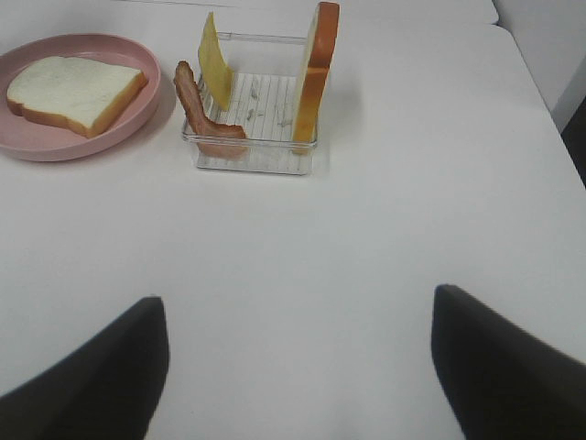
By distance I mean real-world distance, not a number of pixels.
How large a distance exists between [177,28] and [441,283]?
0.492m

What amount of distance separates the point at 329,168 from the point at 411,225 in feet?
0.346

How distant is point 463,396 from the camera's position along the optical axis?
0.103 metres

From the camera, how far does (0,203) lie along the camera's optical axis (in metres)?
0.438

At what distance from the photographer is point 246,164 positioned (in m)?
0.469

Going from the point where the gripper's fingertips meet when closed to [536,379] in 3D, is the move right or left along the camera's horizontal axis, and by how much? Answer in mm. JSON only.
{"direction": "right", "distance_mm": 40}

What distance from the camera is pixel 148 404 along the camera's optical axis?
4.14 inches

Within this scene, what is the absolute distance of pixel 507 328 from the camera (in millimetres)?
94

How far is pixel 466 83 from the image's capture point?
58.4 cm

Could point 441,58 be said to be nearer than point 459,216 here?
No

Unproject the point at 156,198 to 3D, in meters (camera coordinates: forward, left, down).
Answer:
(0.449, 0.134, -0.004)

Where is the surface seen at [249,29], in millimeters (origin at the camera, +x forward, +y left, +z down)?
(647, 61, -243)

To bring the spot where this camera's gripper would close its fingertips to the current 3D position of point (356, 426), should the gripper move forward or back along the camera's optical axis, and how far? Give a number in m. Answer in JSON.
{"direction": "forward", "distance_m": 0.202}

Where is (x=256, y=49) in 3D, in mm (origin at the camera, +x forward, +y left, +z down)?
(562, 44, -187)

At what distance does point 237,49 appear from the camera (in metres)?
0.563

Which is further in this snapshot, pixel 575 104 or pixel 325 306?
pixel 575 104

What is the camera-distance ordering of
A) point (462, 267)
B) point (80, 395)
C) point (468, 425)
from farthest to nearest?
point (462, 267) > point (468, 425) > point (80, 395)

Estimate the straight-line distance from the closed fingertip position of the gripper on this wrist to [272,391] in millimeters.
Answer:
241

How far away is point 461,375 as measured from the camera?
10.4cm

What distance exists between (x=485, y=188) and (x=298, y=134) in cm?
19.9

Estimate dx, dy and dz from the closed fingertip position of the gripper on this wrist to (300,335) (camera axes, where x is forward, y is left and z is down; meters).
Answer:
(0.243, -0.006, 0.074)

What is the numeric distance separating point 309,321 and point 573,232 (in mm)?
270

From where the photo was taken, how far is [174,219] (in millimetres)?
434

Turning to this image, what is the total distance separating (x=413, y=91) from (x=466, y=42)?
0.475 ft

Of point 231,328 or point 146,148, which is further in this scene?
point 146,148

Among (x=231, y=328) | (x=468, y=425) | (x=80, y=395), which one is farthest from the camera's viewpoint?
(x=231, y=328)

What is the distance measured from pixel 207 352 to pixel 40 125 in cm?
32.6
